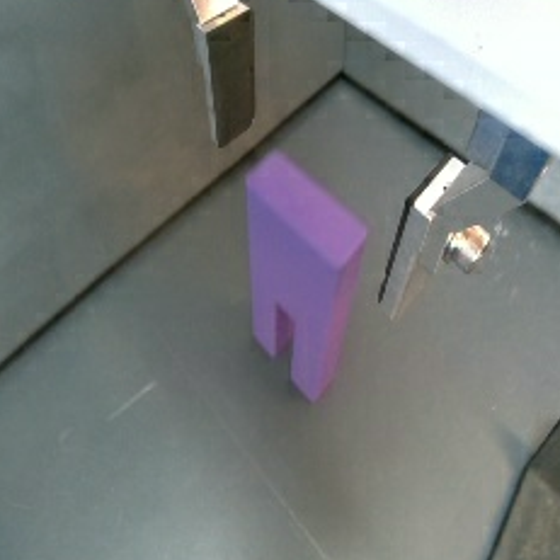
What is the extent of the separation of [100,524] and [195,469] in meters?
0.051

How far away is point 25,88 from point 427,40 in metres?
0.242

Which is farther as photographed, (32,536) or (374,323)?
(374,323)

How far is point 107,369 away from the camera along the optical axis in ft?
0.763

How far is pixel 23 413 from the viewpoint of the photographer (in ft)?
0.720

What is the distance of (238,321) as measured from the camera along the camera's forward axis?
0.250m

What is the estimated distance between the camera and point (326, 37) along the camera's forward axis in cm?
35.2

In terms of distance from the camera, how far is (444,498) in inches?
8.02

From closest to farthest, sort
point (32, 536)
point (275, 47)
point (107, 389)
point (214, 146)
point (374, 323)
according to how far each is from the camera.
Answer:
point (32, 536), point (107, 389), point (374, 323), point (214, 146), point (275, 47)

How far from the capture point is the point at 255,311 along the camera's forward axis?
22.4cm

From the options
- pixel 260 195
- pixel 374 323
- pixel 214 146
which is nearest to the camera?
pixel 260 195

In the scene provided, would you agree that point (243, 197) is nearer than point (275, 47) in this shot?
Yes

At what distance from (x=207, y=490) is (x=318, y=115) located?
256 mm

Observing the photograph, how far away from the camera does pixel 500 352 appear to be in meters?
0.243

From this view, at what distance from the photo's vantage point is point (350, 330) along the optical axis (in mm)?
248

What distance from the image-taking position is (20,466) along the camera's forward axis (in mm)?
206

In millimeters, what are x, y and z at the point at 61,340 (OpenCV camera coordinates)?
(-139, 29, 240)

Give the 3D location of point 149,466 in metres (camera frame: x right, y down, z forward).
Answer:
(-0.072, 0.077, 0.208)

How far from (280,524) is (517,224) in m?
0.245

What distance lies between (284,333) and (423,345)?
0.090 metres

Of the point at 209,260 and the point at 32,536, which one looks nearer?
the point at 32,536

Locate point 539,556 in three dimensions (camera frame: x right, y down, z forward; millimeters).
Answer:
(128, 102, 186)

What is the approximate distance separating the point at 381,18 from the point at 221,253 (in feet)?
0.688
